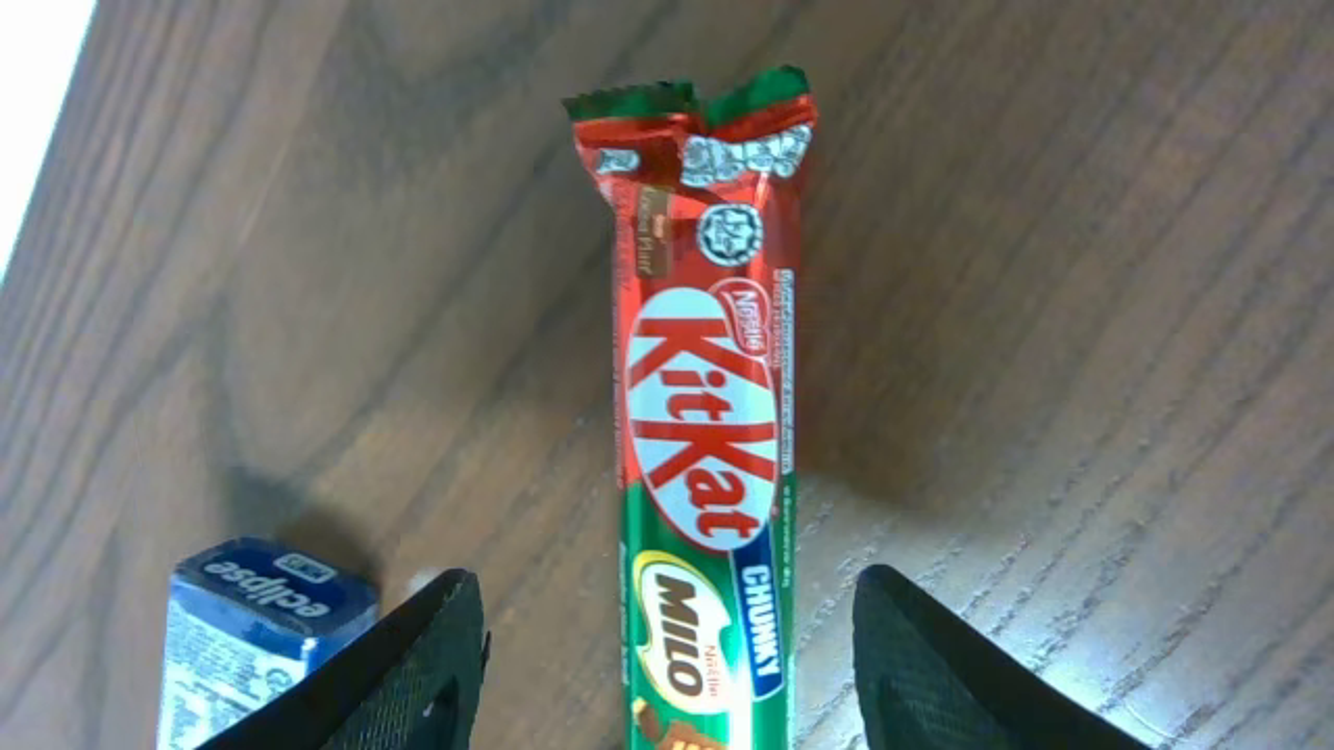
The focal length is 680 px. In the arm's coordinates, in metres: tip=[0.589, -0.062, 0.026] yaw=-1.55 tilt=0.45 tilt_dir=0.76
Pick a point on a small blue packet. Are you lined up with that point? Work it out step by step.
Small blue packet: at (265, 607)
Going straight down, the gripper lands at: (684, 586)
Offset right in the picture ~ -0.085 m
Offset up in the picture ~ -0.016 m
Picture right, in the arm's axes = (cos(yaw), sin(yaw)) = (cos(-1.55), sin(-1.55)) = (0.021, -1.000)
Picture up, in the arm's axes = (-sin(yaw), cos(yaw)) = (1.000, 0.021)
Move = offset right * picture right + offset up * picture up = -0.085 * (0.021, -1.000) + (-0.016) * (1.000, 0.021) = (-0.018, 0.085) m
Target = tip + move = (0.589, -0.062) + (-0.018, 0.085) = (0.571, 0.023) m
Length of the move = sqrt((-0.018)**2 + 0.085**2) = 0.087 m
Lined up (within 0.02 m)? 0.087 >= 0.02, so no
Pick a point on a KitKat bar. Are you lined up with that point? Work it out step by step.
KitKat bar: at (693, 159)
Going straight down, the gripper lands at: (684, 586)
Offset right in the picture ~ 0.000 m
Offset up in the picture ~ 0.066 m
Picture right, in the arm's axes = (cos(yaw), sin(yaw)) = (cos(-1.55), sin(-1.55)) = (0.021, -1.000)
Picture up, in the arm's axes = (-sin(yaw), cos(yaw)) = (1.000, 0.021)
Move = offset right * picture right + offset up * picture up = 0.000 * (0.021, -1.000) + 0.066 * (1.000, 0.021) = (0.066, 0.001) m
Target = tip + move = (0.589, -0.062) + (0.066, 0.001) = (0.655, -0.061) m
Length of the move = sqrt(0.066**2 + 0.001**2) = 0.066 m
Lined up (within 0.02 m)? 0.066 >= 0.02, so no
